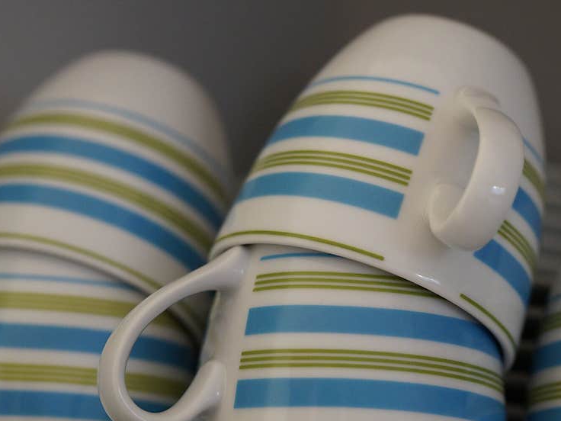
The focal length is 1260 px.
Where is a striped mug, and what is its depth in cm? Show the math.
Position in the image: (318, 358)
Opposite edges: (107, 345), (501, 370)
Span in pixels = sqrt((501 - 107)**2 + (370 - 345)**2) = 395 px
Actual span ~ 10.8 cm
Distance from the camera = focal length * actual span / span in pixels = 1260 * 10.8 / 395 = 34.5 cm
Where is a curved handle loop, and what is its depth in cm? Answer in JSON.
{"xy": [136, 326], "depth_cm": 33.6}
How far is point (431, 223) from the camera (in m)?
0.340
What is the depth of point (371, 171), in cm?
35.5
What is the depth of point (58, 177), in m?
0.402
